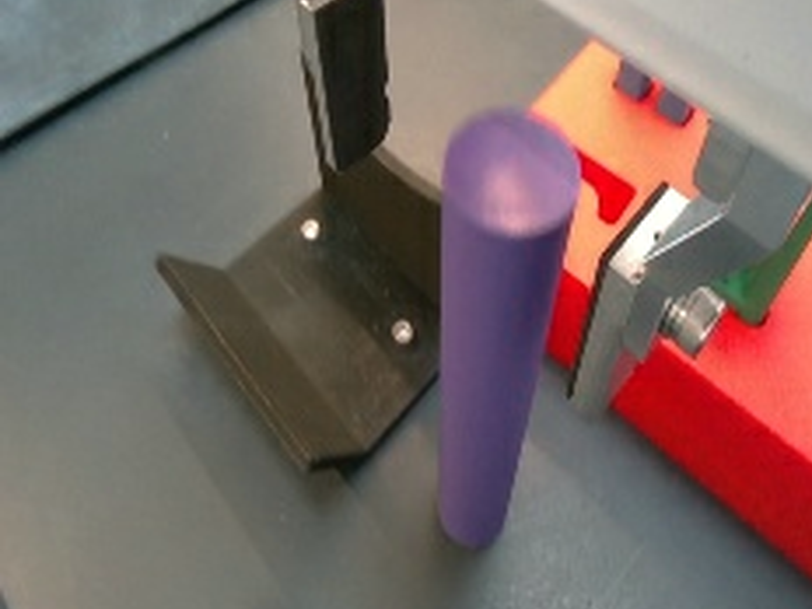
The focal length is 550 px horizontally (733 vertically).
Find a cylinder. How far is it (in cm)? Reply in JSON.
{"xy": [509, 176], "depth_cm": 12.4}
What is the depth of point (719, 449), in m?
0.234
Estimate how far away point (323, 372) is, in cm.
27.2
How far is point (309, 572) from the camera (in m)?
0.237
